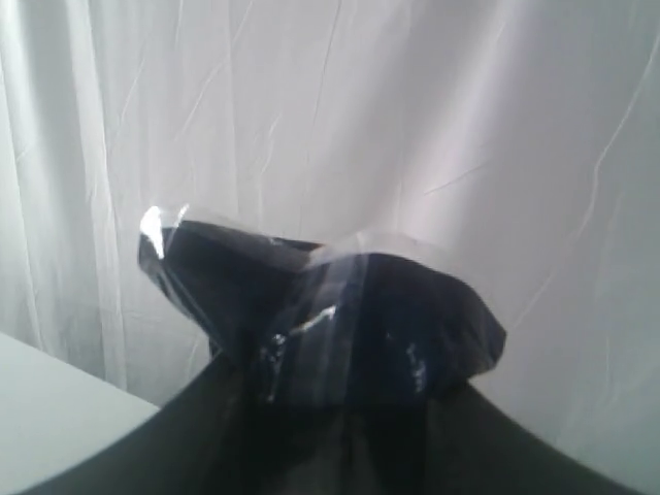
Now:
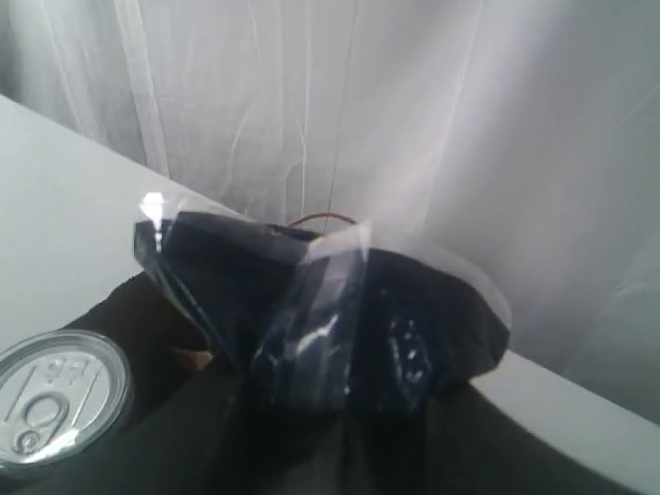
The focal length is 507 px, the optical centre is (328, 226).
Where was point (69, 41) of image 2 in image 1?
[44, 265]
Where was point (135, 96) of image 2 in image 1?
[101, 311]
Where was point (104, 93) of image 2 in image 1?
[71, 309]
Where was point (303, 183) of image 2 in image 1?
hidden
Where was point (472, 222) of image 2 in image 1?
hidden
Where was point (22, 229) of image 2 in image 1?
out of view
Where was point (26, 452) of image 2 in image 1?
out of view
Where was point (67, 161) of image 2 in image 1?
[30, 379]
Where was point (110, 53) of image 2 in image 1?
[83, 274]
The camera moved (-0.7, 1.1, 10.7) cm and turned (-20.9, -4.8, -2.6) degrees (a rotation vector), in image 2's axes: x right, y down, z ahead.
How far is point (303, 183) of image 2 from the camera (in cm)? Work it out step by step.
Same point in image 1: hidden, so can't triangulate
Depth ≈ 83.5 cm
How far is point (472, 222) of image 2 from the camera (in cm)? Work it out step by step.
Same point in image 1: hidden, so can't triangulate
Depth ≈ 66.7 cm
